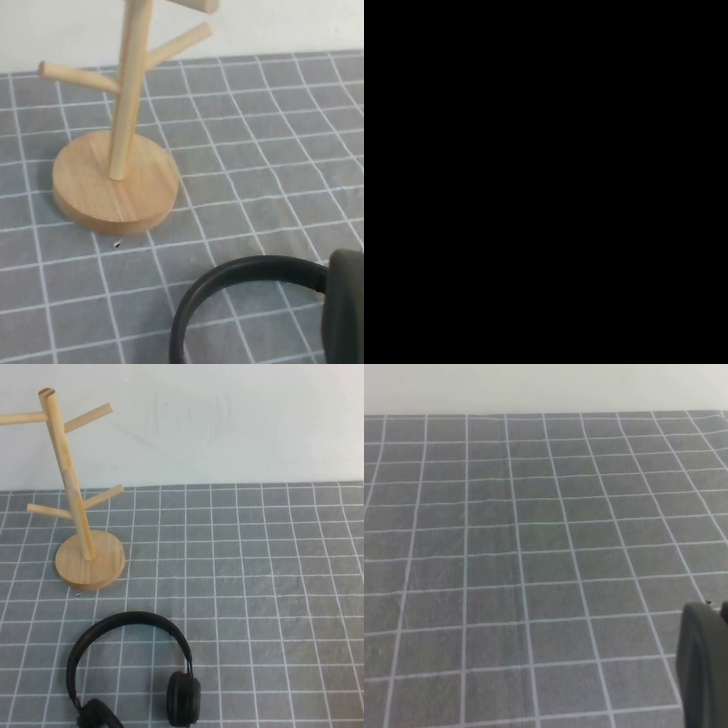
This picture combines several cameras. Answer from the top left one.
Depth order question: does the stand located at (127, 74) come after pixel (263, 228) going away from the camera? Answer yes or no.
No

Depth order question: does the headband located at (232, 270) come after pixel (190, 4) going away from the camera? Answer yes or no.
Yes

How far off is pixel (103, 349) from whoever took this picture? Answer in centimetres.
Approx. 44.2 centimetres

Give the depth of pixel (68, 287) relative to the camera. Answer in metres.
Approx. 0.472 metres

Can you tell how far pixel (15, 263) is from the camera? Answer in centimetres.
Approx. 47.9 centimetres

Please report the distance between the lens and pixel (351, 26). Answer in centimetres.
Approx. 75.4 centimetres

